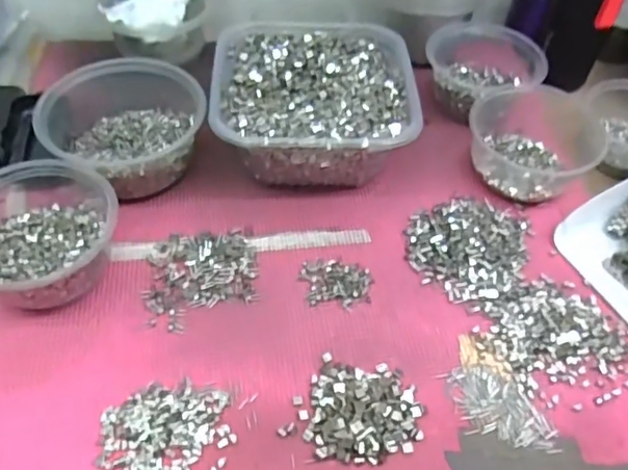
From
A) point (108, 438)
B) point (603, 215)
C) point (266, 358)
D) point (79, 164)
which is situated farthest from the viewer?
point (603, 215)

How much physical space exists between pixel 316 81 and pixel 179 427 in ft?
1.06

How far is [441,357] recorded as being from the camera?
16.45 inches

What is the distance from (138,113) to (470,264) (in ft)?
1.08

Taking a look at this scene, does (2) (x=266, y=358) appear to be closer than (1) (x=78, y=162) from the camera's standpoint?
Yes

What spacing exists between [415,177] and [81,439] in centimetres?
34.1

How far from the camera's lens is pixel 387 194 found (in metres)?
0.52

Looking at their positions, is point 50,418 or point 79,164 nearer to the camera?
point 50,418

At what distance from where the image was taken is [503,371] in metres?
0.41

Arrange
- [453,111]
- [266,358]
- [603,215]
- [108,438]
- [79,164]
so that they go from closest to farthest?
[108,438]
[266,358]
[79,164]
[603,215]
[453,111]

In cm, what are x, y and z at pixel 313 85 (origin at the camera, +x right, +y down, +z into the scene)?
(0.0, -13.7, 53.7)

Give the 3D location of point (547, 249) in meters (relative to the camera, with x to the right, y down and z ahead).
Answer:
(0.192, 0.012, 0.483)

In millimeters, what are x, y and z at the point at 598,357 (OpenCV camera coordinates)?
(204, 87, 419)

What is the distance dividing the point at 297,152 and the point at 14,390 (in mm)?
262

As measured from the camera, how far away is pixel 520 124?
1.941 ft

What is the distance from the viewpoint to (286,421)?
381mm

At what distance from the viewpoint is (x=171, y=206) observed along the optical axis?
1.618ft

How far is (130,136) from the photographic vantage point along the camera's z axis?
1.734 ft

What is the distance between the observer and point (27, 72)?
611 mm

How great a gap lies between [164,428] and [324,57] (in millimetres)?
350

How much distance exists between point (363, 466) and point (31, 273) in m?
0.25

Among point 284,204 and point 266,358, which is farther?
point 284,204

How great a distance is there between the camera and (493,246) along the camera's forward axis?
467 millimetres
